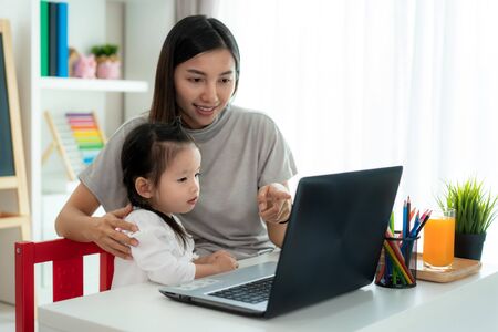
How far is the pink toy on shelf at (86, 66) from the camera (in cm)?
529.9
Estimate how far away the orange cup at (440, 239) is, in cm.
270.8
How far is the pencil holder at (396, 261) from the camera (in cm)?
260.8
